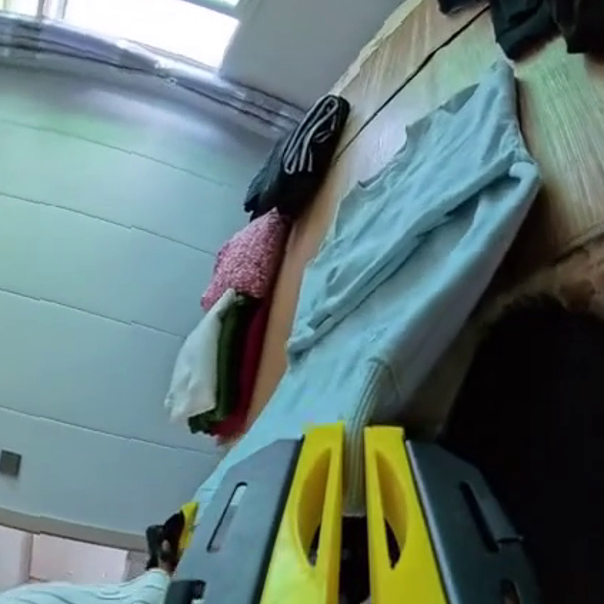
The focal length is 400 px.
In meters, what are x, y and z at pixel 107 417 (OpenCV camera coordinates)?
(-0.875, 0.449, 1.632)

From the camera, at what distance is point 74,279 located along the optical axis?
184.3 centimetres

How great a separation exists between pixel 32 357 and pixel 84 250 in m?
0.587

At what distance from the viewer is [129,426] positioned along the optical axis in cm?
165.3

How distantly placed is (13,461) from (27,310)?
0.675 metres

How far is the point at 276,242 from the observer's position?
1.266 m

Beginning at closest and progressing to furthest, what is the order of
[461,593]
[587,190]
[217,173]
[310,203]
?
[461,593] < [587,190] < [310,203] < [217,173]

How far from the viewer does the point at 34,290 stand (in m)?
1.735

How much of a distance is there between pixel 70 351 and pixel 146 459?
0.600 meters

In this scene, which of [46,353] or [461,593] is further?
[46,353]

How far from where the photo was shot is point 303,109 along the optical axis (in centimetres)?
260.1

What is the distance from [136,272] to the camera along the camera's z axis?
1.987m

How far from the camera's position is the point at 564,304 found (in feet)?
1.007

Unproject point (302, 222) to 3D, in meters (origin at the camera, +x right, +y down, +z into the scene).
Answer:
(-0.003, -0.237, 1.208)

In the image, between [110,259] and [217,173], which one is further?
[217,173]

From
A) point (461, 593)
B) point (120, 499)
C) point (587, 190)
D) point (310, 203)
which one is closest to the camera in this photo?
point (461, 593)

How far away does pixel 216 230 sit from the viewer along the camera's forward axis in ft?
7.523

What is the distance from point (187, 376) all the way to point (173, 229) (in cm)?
130.6

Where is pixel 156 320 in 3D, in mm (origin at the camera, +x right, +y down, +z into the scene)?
(-704, 59, 1919)

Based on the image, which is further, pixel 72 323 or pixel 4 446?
pixel 72 323

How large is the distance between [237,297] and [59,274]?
1.204 metres

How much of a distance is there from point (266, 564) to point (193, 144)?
2.734 m

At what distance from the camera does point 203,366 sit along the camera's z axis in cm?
103.7
